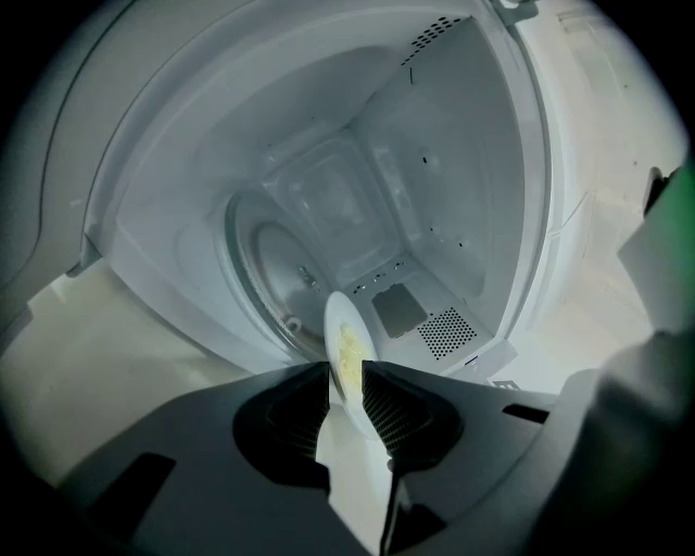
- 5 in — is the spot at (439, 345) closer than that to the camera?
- No.
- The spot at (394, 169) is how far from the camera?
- Roughly 8.8 in.
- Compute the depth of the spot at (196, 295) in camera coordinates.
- Roughly 2.7 in.
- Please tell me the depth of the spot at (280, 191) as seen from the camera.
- Roughly 10.3 in.
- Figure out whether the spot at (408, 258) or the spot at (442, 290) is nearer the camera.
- The spot at (442, 290).
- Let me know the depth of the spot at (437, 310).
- Roughly 9.4 in.
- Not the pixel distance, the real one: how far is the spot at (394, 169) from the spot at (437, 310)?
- Roughly 9.1 in.
